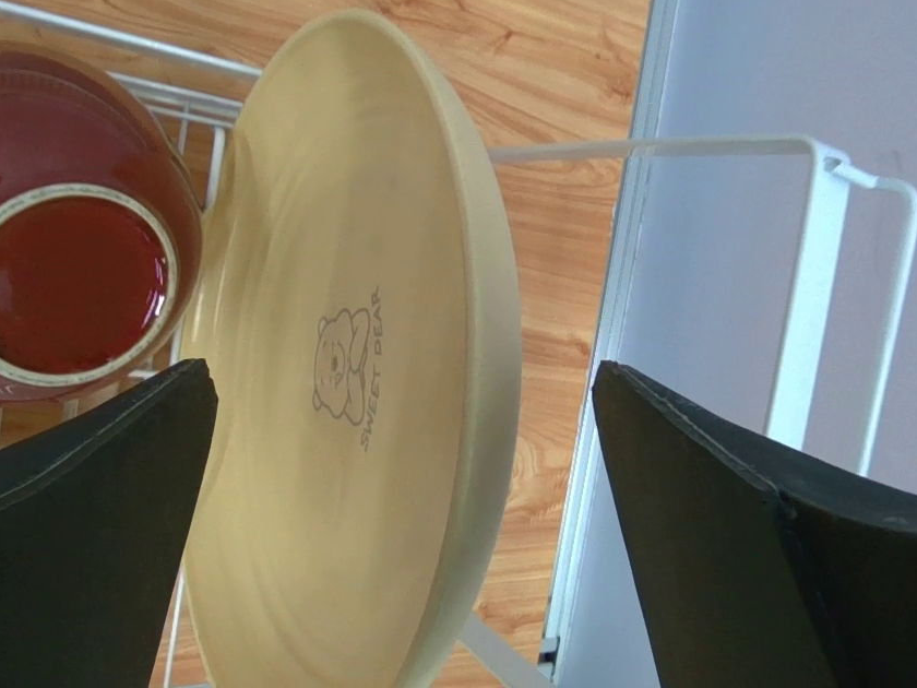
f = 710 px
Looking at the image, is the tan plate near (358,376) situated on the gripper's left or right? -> left
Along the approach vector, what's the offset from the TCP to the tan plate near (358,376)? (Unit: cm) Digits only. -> 2.8
